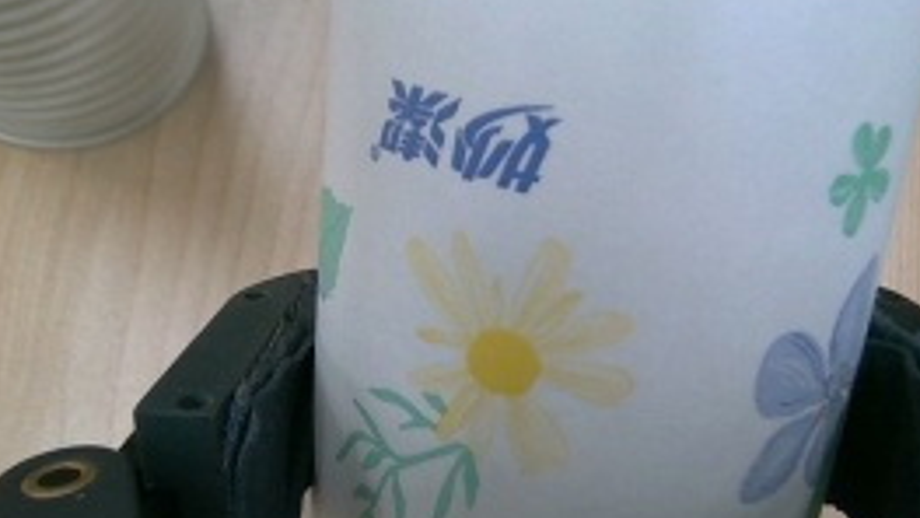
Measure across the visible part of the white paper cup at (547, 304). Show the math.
Actual size ≈ 5.4 cm
Endpoints: (323, 290), (864, 324)
Size in the image = √((864 − 323)² + (324 − 290)²) = 542 px
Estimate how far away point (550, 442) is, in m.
0.070
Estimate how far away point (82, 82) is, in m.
0.167
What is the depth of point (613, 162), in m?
0.061
